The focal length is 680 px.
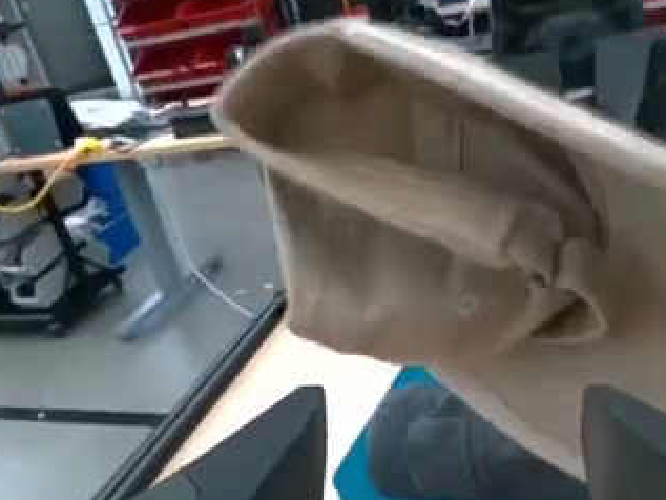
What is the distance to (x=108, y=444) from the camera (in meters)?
2.47

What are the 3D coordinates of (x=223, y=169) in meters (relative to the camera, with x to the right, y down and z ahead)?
(-0.802, -0.597, 5.271)

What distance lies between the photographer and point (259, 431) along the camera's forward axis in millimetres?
87

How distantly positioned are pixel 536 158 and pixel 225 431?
54.0 centimetres

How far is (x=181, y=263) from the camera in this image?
3.60 metres

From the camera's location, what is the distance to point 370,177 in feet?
0.64

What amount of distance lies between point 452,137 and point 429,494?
11.27 inches

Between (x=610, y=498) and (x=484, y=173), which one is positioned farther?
(x=484, y=173)

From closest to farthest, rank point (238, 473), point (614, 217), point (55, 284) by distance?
point (238, 473) < point (614, 217) < point (55, 284)

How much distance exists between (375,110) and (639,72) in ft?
0.38

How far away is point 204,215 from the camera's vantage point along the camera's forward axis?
175.23 inches

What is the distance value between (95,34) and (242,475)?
5949mm

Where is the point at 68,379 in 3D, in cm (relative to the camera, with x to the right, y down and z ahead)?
(-114.5, 56.9, 303.8)

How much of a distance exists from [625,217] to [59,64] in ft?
19.25

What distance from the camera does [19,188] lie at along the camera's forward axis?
3184mm

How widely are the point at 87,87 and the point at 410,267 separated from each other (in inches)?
229.94

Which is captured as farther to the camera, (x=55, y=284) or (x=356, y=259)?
(x=55, y=284)

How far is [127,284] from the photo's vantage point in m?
3.91

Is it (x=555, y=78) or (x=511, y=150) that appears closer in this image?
(x=511, y=150)

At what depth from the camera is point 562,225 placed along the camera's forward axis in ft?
0.63

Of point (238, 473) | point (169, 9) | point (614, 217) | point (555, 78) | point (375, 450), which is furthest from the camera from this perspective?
point (169, 9)

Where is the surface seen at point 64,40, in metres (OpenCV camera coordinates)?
(-2.007, -1.564, 5.454)

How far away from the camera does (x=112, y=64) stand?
5.48 m
